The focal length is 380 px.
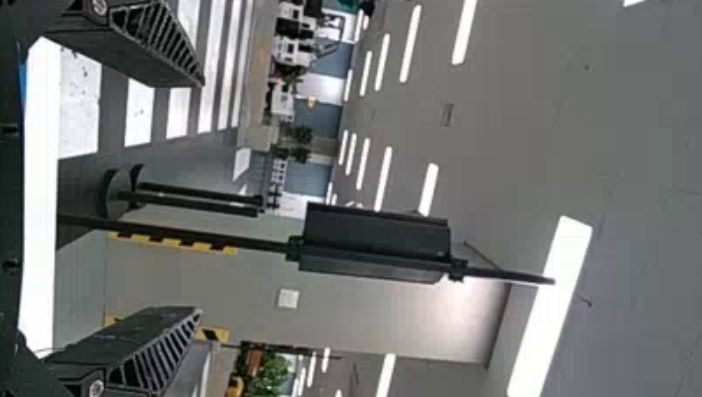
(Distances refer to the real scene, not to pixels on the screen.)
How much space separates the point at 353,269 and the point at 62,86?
1.51m

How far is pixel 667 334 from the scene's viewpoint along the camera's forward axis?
5.106 ft

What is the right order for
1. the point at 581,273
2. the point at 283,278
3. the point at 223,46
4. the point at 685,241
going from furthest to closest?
the point at 223,46
the point at 283,278
the point at 581,273
the point at 685,241

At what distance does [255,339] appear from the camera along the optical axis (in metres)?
2.46

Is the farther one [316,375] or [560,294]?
[316,375]

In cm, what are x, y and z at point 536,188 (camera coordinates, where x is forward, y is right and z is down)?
(252.8, 122.3, -6.4)

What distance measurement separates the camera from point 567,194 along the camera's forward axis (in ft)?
7.33

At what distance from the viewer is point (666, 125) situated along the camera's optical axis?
1.70 metres

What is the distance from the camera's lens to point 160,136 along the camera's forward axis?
2841 millimetres

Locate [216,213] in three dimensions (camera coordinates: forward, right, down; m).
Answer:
(2.566, -0.914, 0.101)

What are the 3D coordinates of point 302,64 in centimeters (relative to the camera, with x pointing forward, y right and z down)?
(808.0, -103.5, -287.8)

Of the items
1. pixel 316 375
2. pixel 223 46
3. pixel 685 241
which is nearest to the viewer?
pixel 685 241

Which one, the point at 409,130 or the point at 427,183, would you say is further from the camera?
the point at 409,130

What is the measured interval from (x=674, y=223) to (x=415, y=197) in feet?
10.83

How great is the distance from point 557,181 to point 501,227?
2.063 ft

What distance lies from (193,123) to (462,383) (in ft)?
10.90

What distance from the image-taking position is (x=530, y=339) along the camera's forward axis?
2.33m

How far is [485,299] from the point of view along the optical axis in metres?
2.63

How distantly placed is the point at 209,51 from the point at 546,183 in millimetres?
3274

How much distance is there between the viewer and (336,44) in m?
8.92

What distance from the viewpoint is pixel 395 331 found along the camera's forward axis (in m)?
2.58

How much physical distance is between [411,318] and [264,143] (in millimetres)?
4800

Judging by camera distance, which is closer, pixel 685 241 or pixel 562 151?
pixel 685 241
